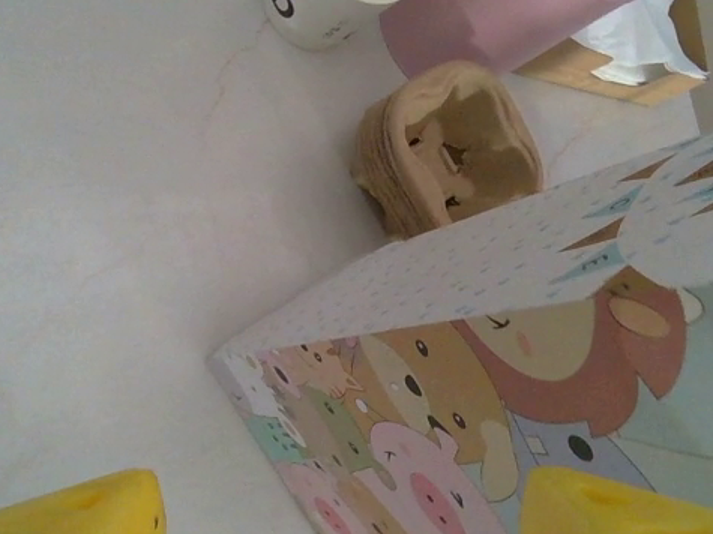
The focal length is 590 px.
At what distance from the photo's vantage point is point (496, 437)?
144mm

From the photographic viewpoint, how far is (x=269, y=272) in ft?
1.12

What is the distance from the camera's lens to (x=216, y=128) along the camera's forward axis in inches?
13.39

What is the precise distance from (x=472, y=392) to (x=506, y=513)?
39mm

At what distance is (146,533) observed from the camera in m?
0.09

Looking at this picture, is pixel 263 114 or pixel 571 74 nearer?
pixel 263 114

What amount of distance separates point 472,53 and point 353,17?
3.59 inches

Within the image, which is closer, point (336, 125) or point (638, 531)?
point (638, 531)

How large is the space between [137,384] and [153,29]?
19.8 centimetres

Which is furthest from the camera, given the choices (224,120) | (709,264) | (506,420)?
(224,120)

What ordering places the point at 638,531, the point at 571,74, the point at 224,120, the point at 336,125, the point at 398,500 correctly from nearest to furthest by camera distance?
the point at 638,531 → the point at 398,500 → the point at 224,120 → the point at 336,125 → the point at 571,74

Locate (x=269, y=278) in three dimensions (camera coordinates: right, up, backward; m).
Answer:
(-0.051, -0.007, -0.341)

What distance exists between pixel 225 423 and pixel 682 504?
0.27 m

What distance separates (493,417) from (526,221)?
7.0 cm

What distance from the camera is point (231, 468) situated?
1.012 ft

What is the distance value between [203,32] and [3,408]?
232mm

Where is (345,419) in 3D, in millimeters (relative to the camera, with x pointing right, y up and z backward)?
(-4, -54, -207)

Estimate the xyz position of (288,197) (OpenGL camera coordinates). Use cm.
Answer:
(-4.1, 4.2, -35.8)

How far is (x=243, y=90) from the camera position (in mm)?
354

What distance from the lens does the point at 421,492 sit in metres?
0.19

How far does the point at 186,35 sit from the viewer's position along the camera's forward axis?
0.34 meters

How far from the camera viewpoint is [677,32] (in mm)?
580

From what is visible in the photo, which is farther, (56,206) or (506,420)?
(56,206)
